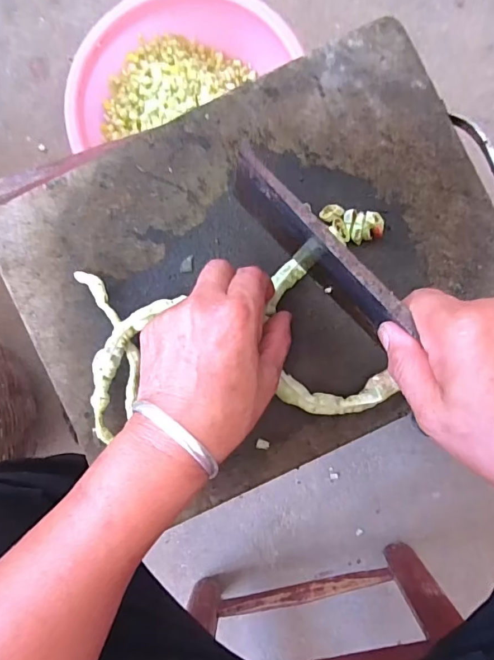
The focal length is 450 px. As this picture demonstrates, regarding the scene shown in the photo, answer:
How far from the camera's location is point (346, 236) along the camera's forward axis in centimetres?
34.2

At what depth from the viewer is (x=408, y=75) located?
0.355m

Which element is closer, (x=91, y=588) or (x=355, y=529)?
(x=91, y=588)

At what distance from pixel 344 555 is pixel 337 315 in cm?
55.5

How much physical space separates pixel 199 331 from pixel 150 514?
0.335ft

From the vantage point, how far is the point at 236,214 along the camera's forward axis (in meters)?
0.346

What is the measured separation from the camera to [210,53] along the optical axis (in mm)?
719

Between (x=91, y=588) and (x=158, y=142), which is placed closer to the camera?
(x=91, y=588)

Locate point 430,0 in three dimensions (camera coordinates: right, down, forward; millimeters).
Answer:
(284, -506, 742)

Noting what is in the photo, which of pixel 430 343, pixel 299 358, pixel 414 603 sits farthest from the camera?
pixel 414 603

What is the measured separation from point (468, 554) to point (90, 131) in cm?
87.1

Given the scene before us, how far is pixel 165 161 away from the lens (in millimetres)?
352

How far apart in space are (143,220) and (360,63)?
20.2 centimetres

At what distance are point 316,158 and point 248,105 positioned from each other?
0.065m

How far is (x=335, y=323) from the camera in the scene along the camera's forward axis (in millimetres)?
337

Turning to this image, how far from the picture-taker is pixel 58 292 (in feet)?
1.132

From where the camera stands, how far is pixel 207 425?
0.790 feet

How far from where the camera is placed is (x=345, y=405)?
0.318 m

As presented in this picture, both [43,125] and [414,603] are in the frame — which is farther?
[43,125]

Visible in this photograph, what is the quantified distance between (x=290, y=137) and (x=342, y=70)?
0.064 meters

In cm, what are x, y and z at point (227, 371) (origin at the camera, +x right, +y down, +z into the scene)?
(-1.1, 2.4, 24.8)

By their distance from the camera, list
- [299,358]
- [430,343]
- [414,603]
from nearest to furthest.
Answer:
1. [430,343]
2. [299,358]
3. [414,603]

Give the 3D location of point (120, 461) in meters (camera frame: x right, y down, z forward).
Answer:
(-0.069, 0.072, 0.237)
